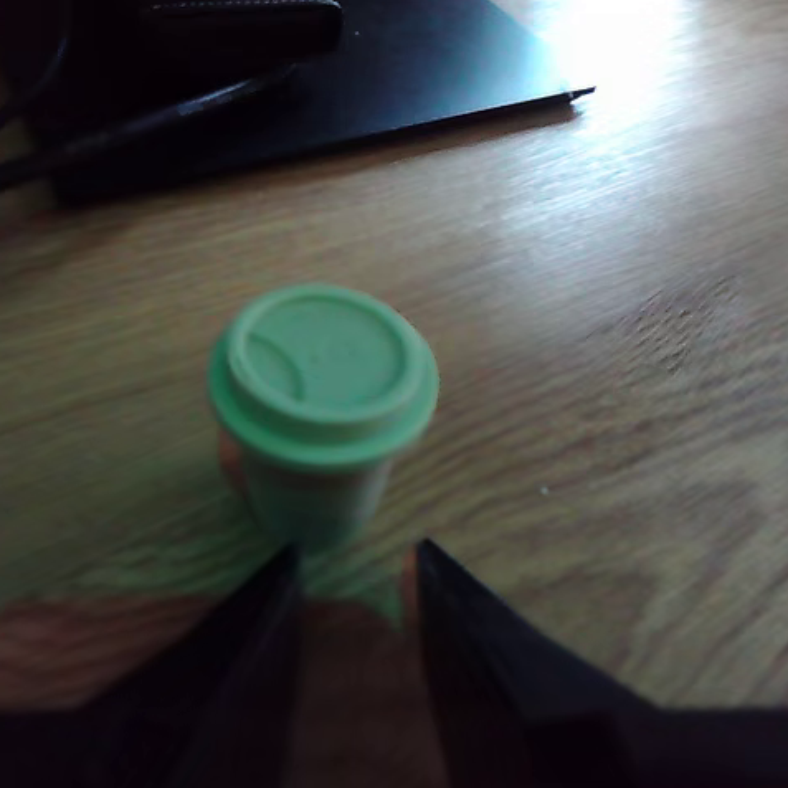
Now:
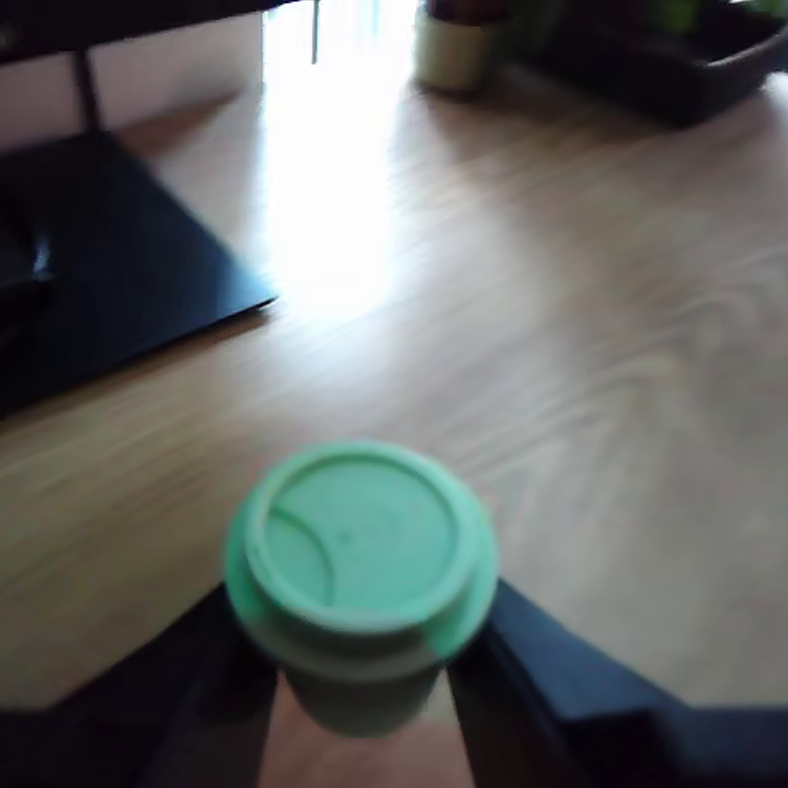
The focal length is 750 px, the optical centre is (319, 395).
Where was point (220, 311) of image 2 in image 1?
[524, 92]
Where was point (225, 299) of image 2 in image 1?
[527, 81]
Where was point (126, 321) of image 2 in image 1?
[410, 87]
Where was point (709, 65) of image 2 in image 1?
out of view
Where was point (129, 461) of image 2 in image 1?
[419, 239]
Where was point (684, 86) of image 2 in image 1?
out of view
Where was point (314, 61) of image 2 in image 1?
out of view
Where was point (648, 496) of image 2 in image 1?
out of view
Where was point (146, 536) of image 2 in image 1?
[448, 321]
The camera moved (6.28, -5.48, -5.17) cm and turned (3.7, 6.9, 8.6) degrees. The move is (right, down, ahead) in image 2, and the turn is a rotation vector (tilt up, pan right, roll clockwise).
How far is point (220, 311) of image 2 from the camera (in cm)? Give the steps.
Match in image 1: (524, 92)
Lens distortion: small
With the camera's turn undone = (524, 92) rotated by (-3.7, -6.9, -8.6) degrees = (385, 133)
Shift in y = 133 − 311 = -178 px
Pixels from centre = 133 − 395 = -262 px
Depth = (focal length × move down − pixels from centre × move ahead) ÷ shift = (750 × (-5.48) − (-262) × (-5.17)) ÷ (-178) = (-4110 − 1354.54) ÷ (-178) = -5464.54 ÷ (-178) = 30.7 cm
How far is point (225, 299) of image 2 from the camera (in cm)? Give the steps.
Match in image 1: (527, 81)
Lens distortion: small
With the camera's turn undone = (527, 81) rotated by (-3.7, -6.9, -8.6) degrees = (386, 123)
Shift in y = 123 − 299 = -176 px
Pixels from centre = 123 − 395 = -272 px
Depth = (focal length × move down − pixels from centre × move ahead) ÷ shift = (750 × (-5.48) − (-272) × (-5.17)) ÷ (-176) = (-4110 − 1406.24) ÷ (-176) = -5516.24 ÷ (-176) = 31.3 cm
